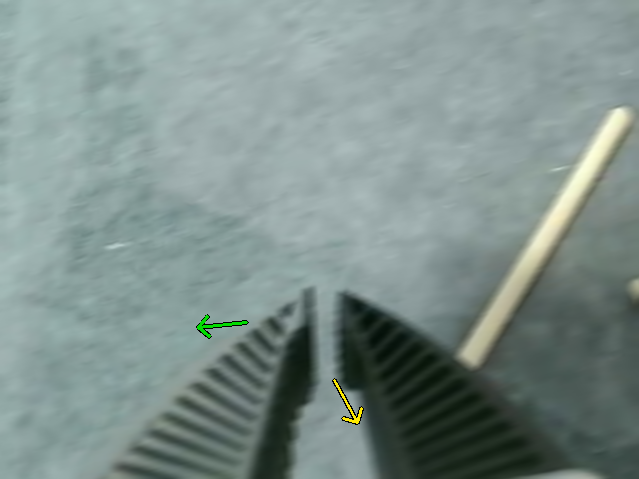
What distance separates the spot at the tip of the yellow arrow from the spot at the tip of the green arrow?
6.3 centimeters
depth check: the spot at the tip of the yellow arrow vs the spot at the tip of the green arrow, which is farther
the spot at the tip of the green arrow
